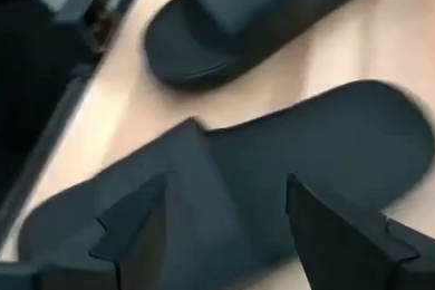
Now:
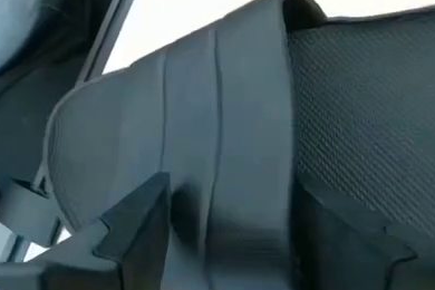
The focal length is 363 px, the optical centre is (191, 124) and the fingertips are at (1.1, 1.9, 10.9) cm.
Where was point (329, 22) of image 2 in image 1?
[211, 132]
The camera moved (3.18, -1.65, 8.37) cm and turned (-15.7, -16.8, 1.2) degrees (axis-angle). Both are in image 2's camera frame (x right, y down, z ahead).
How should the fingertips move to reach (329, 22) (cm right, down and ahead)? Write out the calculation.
In image 1: (211, 132)
Lens distortion: too large to triangulate
Depth ≈ 13.6 cm
Right of the camera = (x - centre x) · depth / focal length = (329 - 191) · 13.6 / 363 = 5.2 cm
Down from the camera = (y - centre y) · depth / focal length = (22 - 124) · 13.6 / 363 = -3.8 cm
From the fingertips = (right, down, depth) - fingertips = (5.2, -3.8, 13.6) - (1.1, 1.9, 10.9) = (4.1, -5.7, 2.7) cm
Is that point where the fingertips would close? no
